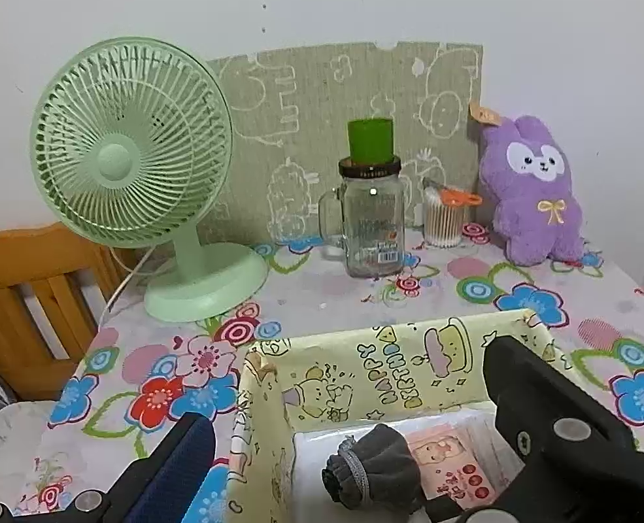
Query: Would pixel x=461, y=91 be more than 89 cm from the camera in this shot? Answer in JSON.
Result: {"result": false}
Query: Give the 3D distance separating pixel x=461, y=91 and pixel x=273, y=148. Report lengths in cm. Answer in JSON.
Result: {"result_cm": 27.9}
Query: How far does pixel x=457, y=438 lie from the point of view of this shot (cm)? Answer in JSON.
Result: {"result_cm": 24.7}
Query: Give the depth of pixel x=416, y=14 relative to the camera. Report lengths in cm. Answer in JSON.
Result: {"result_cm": 46.4}
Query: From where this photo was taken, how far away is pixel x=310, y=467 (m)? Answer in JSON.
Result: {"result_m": 0.258}
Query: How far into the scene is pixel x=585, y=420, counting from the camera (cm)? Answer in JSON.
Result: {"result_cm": 5.6}
